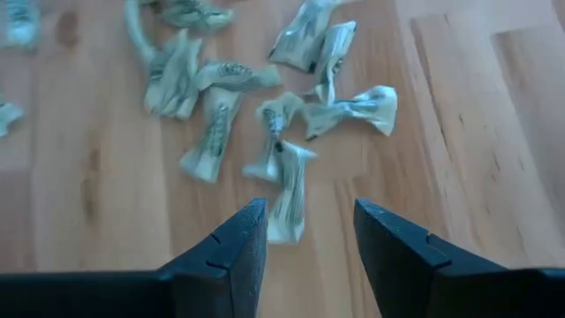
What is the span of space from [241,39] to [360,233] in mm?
158

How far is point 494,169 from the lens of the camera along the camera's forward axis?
0.553ft

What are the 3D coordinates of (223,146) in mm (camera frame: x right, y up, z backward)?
(-38, 9, -181)

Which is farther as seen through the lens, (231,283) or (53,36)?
(53,36)

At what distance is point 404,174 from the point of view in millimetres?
172

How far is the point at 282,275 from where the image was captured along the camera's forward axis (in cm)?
16.7

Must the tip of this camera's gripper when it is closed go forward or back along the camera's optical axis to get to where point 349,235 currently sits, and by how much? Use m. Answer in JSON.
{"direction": "forward", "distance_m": 0.059}

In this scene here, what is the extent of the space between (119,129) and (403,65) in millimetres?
194

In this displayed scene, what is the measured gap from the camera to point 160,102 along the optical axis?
18.4 centimetres

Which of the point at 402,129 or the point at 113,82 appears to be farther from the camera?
the point at 113,82

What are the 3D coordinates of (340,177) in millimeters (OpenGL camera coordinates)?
(34, -10, -175)

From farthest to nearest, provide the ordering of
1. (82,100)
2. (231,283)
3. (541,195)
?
(82,100) > (541,195) > (231,283)

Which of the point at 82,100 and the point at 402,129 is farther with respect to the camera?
the point at 82,100

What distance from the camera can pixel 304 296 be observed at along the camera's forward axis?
0.164m

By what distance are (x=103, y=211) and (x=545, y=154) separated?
273 mm

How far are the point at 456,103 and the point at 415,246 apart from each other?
0.145 m

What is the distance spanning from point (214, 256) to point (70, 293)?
31 mm

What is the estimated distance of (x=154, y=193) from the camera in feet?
0.598

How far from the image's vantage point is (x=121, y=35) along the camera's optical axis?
207 mm

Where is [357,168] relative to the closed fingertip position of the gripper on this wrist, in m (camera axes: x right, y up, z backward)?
(0.034, 0.013, -0.066)

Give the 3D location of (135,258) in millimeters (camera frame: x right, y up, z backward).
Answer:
(-92, -61, -176)

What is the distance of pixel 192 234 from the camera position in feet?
0.576

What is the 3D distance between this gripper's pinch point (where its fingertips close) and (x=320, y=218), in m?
0.065

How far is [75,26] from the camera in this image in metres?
0.212

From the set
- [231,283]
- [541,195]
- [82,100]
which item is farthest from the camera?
[82,100]

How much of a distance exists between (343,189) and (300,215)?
0.103 feet

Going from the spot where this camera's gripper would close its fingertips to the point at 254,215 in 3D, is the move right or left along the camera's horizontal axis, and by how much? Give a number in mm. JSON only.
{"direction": "left", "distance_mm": 20}
